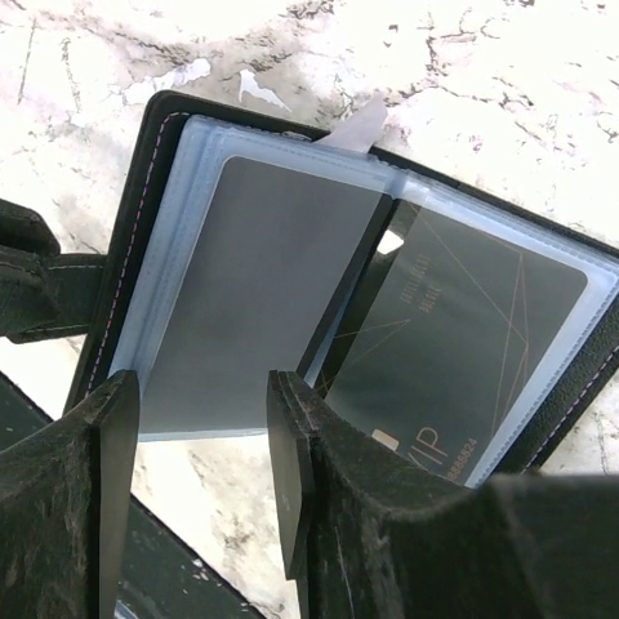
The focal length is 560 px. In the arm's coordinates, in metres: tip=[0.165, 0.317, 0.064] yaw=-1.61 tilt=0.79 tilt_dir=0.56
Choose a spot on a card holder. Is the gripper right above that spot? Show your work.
Card holder: at (239, 190)
Where the gripper would land: (208, 379)
Offset right in the picture ≈ 0.014 m
Offset up in the picture ≈ 0.050 m
Picture right, in the arm's axes = (cos(yaw), sin(yaw)) = (cos(-1.61), sin(-1.61)) = (-0.039, -0.999)
Picture up, in the arm's axes = (-sin(yaw), cos(yaw)) = (0.999, -0.039)
Move = offset right × picture right + offset up × picture up = 0.014 × (-0.039, -0.999) + 0.050 × (0.999, -0.039) = (0.049, -0.016) m
Goal = tip + move = (0.165, 0.317) + (0.049, -0.016) = (0.214, 0.301) m
Length of the move = √(0.049² + (-0.016)²) = 0.052 m
Lined up (within 0.02 m)? 0.052 ≥ 0.02, so no
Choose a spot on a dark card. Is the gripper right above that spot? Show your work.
Dark card: at (463, 303)
Where the gripper would land: (208, 379)
Offset right in the picture ≈ 0.058 m
Offset up in the picture ≈ 0.018 m
Picture right, in the arm's axes = (cos(yaw), sin(yaw)) = (cos(-1.61), sin(-1.61)) = (-0.039, -0.999)
Picture up, in the arm's axes = (-sin(yaw), cos(yaw)) = (0.999, -0.039)
Move = offset right × picture right + offset up × picture up = 0.058 × (-0.039, -0.999) + 0.018 × (0.999, -0.039) = (0.016, -0.059) m
Goal = tip + move = (0.165, 0.317) + (0.016, -0.059) = (0.181, 0.258) m
Length of the move = √(0.016² + (-0.059)²) = 0.061 m
Lined up (within 0.02 m)? 0.061 ≥ 0.02, so no
